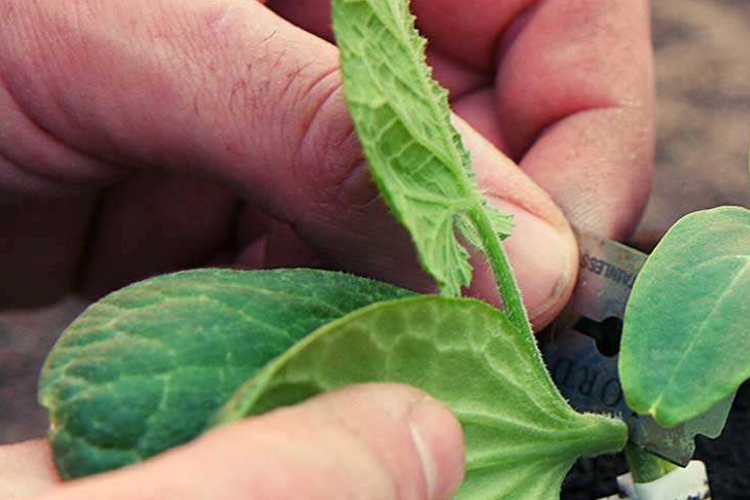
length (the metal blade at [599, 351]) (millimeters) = 40
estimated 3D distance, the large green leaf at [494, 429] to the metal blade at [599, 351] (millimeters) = 49
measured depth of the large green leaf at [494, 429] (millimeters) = 220
